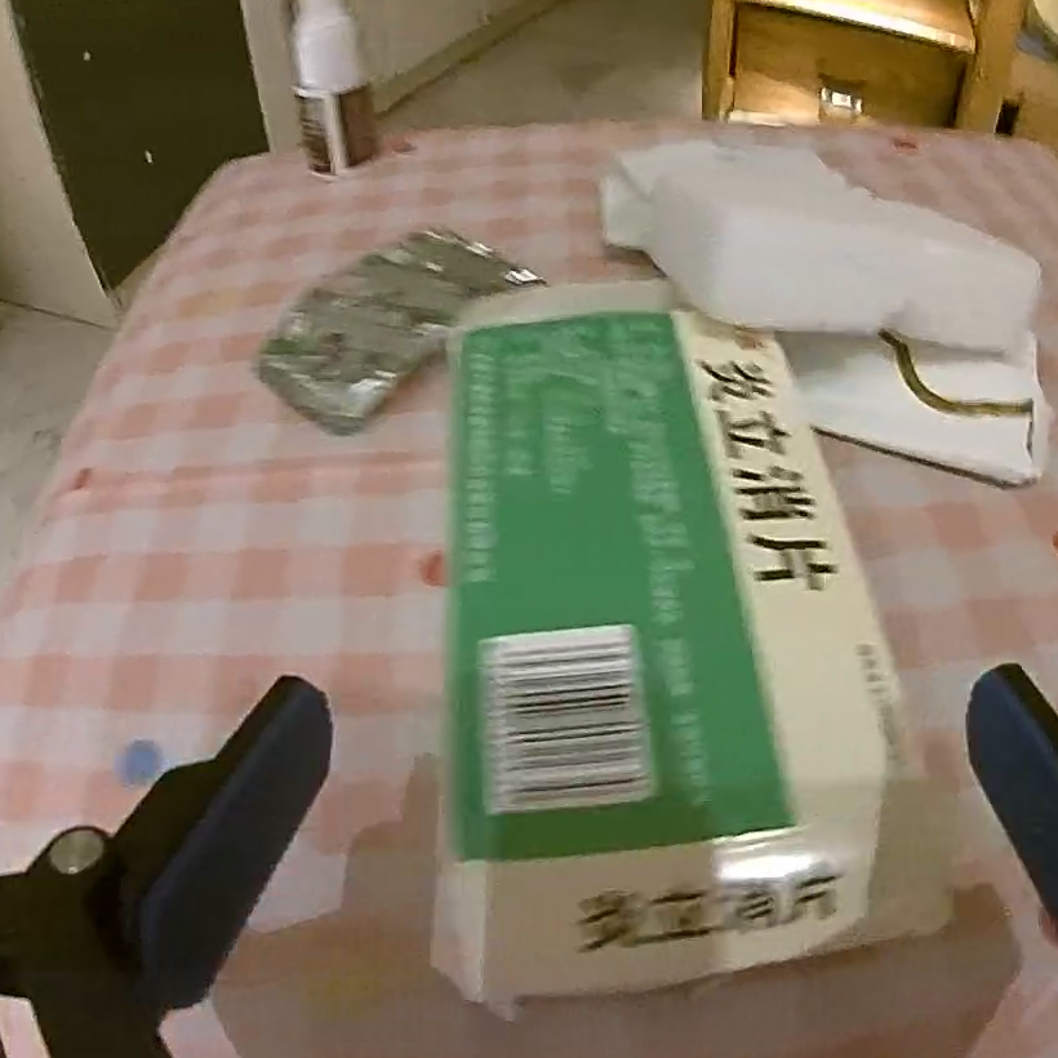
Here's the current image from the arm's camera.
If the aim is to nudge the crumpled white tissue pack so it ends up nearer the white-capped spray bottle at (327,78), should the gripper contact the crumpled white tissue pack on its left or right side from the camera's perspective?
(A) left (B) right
(B) right

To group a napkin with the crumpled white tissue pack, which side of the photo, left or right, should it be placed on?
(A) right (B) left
(A) right

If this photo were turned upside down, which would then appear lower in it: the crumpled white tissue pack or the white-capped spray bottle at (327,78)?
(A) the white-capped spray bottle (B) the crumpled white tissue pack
(A) the white-capped spray bottle

